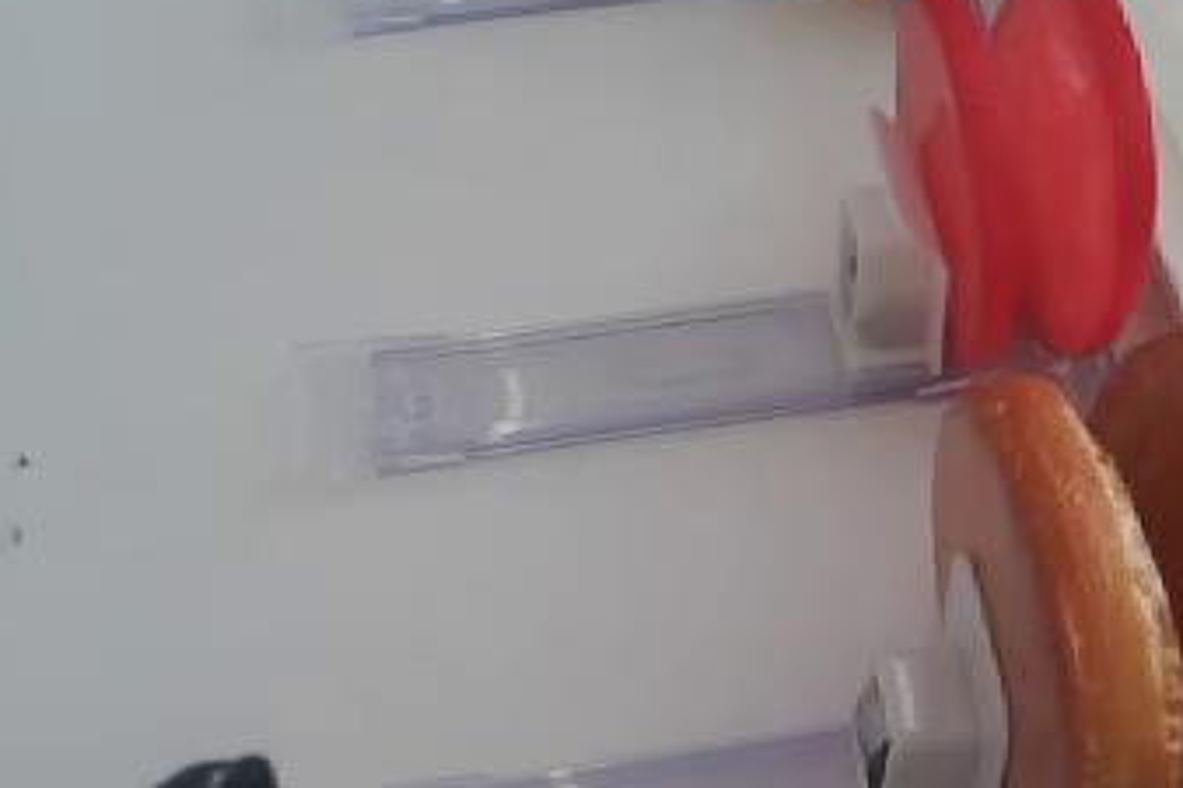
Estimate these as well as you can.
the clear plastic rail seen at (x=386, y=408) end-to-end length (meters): 0.127
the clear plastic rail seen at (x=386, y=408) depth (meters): 0.396
